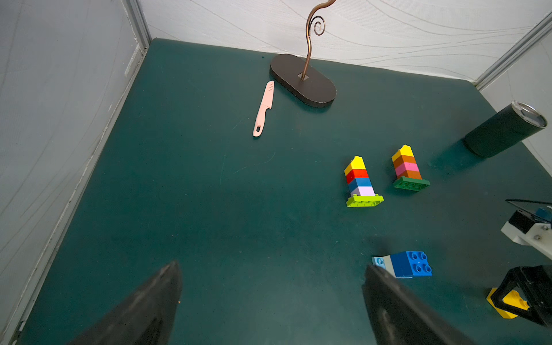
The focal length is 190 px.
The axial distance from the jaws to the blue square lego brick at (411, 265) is 13.7 centimeters.
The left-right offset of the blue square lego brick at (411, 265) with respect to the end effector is 21.1 centimeters right.
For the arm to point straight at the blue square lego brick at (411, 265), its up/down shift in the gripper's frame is 16.9 centimeters down.
